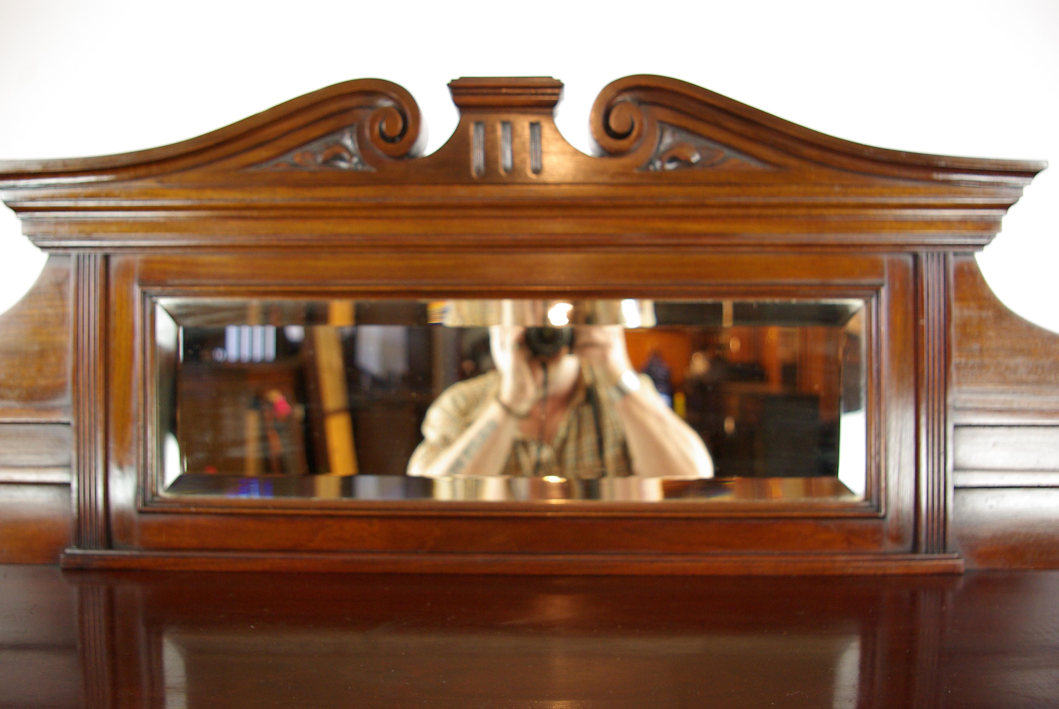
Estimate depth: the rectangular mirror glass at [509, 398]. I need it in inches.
32.1 in

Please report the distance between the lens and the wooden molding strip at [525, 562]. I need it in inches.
31.4 in

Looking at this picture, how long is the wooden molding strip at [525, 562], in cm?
76.1 cm

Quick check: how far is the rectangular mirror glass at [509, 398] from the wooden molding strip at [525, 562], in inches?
5.5 in

